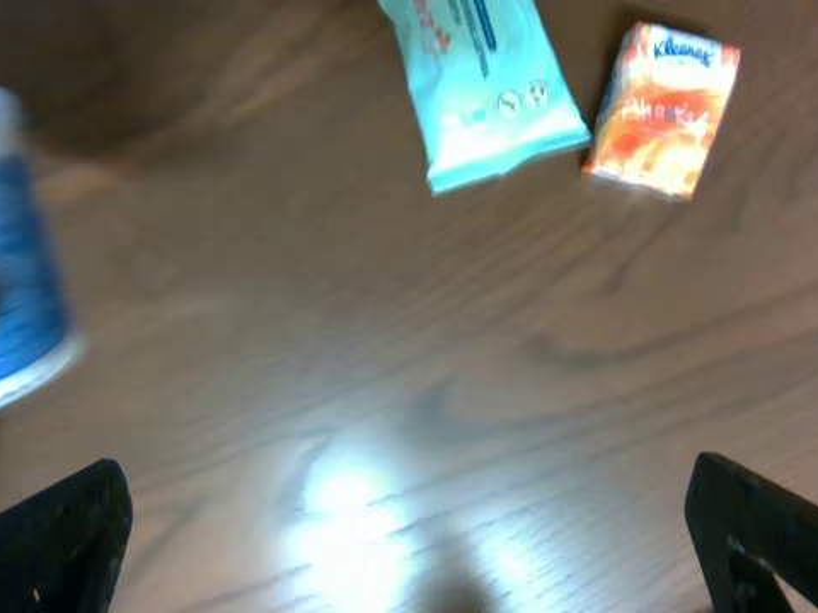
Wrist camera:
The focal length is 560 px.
which way would the packet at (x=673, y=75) have to go, left or right, to be in the middle of the frame horizontally?
(A) right (B) left
(B)
Moving the packet horizontally to reach the teal wipes pack: right or left?
(A) left (B) right
(A)
